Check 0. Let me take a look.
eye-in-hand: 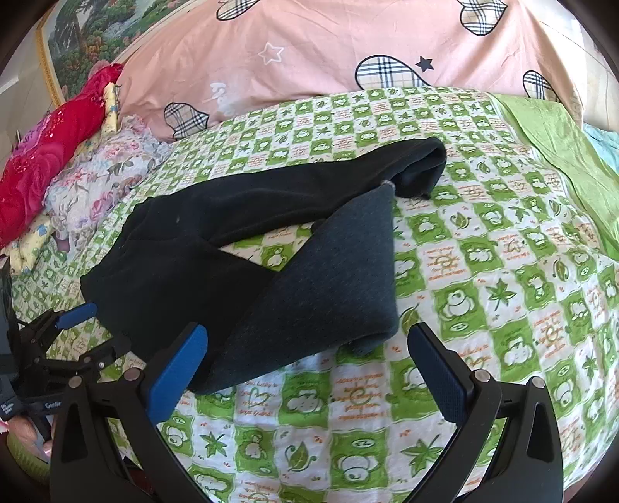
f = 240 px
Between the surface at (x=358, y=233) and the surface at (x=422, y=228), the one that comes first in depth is the surface at (x=358, y=233).
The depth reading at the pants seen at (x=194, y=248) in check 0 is 27.0 centimeters.
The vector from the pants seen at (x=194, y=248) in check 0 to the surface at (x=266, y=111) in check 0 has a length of 40.3 centimeters.
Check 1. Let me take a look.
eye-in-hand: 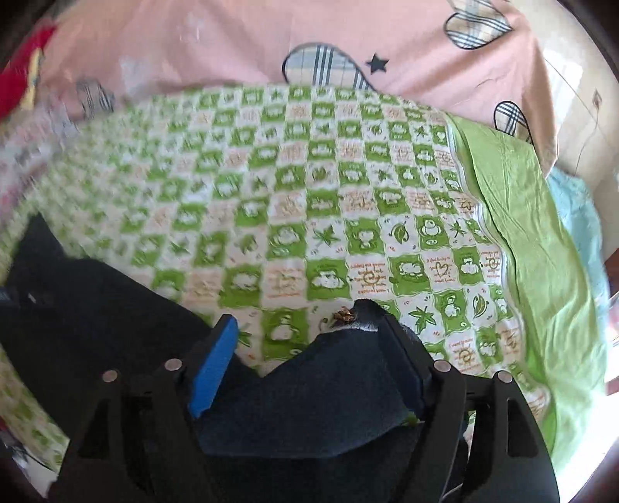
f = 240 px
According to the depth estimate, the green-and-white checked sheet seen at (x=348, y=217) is 25.0 centimeters from the camera.
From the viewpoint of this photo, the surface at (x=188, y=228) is 25.0 centimeters away.
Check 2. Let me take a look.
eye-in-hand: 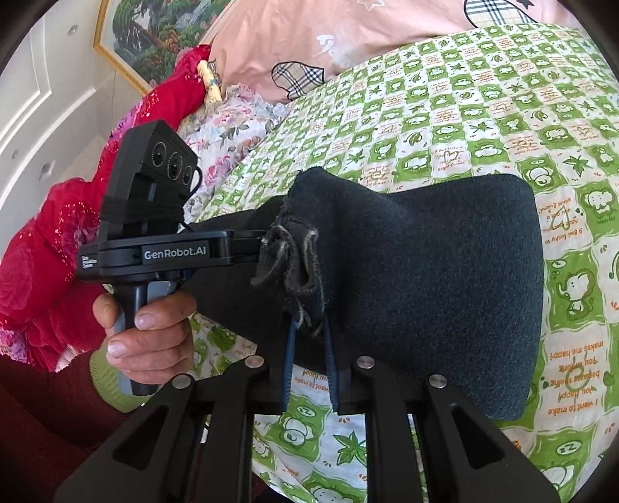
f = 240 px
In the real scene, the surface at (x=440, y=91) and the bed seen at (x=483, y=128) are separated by 13.8 centimeters, point to point.
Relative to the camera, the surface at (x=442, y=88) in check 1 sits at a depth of 35.5 centimeters.
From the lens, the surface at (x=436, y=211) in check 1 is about 25.4 centimeters away.
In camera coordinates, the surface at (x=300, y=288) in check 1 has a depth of 20.6 centimeters.
